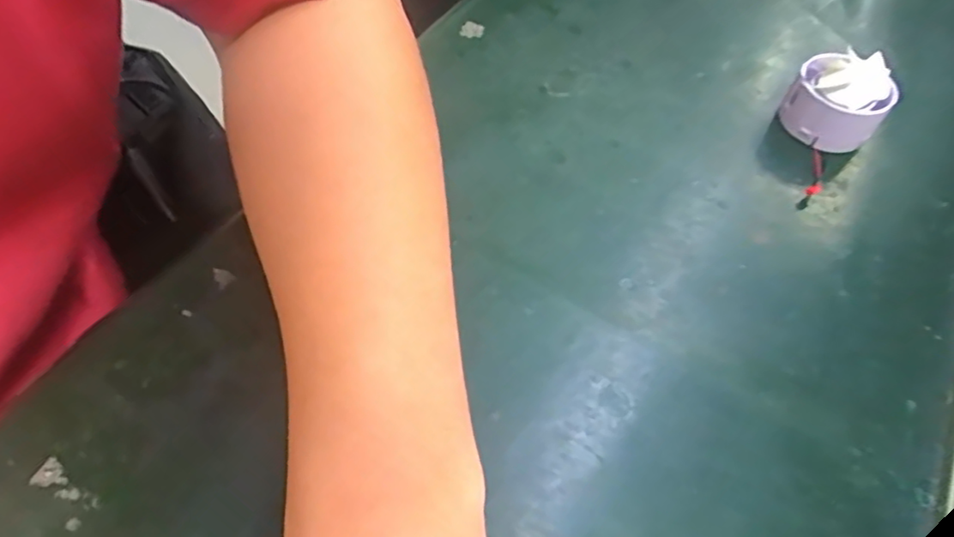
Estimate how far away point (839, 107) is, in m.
0.291
